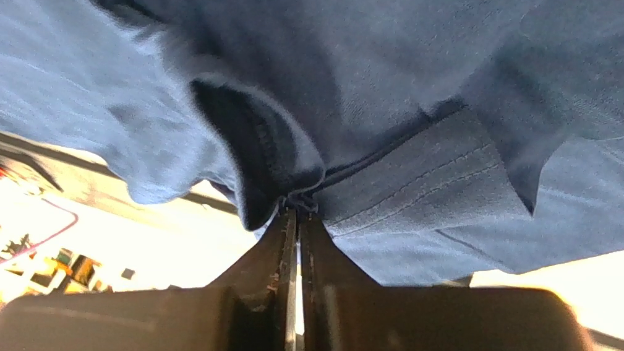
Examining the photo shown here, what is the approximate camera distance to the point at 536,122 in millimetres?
148

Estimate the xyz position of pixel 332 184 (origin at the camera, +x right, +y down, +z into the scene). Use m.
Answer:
(0.009, 0.004, 0.171)

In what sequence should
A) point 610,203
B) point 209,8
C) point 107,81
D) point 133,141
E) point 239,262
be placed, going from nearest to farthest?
point 239,262
point 209,8
point 610,203
point 107,81
point 133,141

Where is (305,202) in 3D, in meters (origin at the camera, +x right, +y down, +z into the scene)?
(-0.003, 0.011, 0.164)

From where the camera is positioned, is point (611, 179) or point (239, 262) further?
point (611, 179)

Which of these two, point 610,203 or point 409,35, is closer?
point 409,35

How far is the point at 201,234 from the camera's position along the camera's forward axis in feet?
1.451

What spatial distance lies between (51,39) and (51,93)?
0.238ft

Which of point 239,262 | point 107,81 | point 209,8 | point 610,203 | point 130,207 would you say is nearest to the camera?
point 239,262

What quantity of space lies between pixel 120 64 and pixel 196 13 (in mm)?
73

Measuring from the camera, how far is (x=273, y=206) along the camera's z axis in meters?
0.156

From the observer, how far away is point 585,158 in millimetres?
160

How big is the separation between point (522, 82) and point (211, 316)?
0.142 metres

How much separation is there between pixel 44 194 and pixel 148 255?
0.647 feet

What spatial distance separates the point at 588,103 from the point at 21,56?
0.956ft

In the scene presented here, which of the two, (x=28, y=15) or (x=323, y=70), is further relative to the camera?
(x=28, y=15)

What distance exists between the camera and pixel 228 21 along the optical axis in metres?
0.157

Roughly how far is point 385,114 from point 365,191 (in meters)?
0.033

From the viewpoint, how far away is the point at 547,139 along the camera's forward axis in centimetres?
15.2

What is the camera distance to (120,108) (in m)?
0.233

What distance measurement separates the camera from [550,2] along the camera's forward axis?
115 mm

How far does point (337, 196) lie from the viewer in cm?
17.1

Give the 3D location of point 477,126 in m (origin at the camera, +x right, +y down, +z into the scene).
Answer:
(0.062, -0.018, 0.151)
